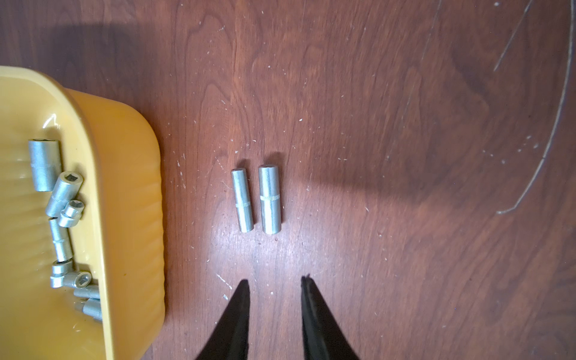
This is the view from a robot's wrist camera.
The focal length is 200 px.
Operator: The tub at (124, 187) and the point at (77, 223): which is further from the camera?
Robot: point at (77, 223)
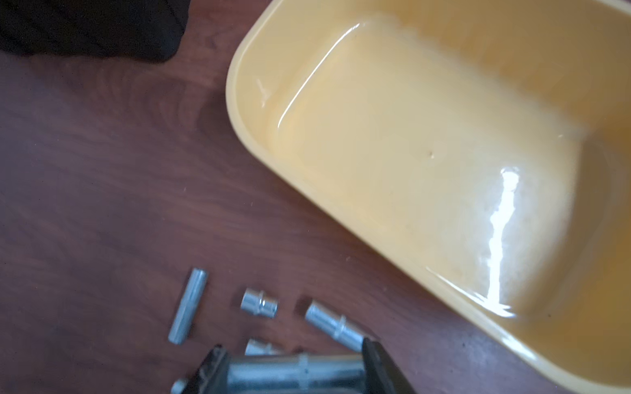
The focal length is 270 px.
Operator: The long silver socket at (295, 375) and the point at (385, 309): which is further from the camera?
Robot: point at (385, 309)
